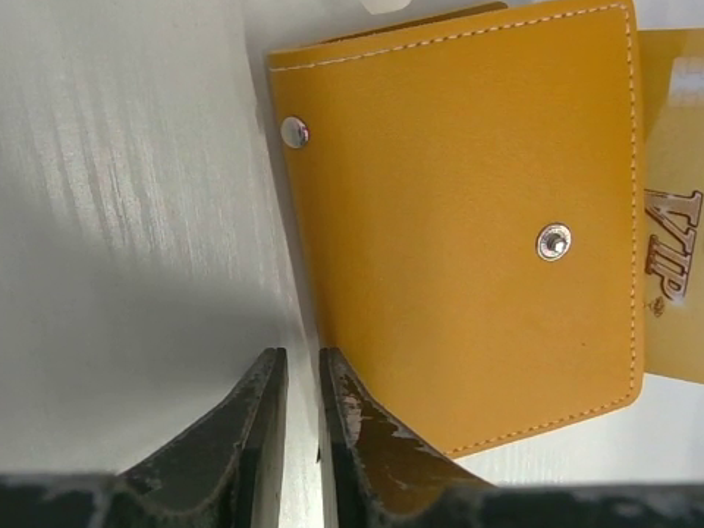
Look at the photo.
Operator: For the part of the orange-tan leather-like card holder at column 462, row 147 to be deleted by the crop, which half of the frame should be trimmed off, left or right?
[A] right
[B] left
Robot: A
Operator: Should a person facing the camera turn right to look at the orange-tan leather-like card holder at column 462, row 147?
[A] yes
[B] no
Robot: B
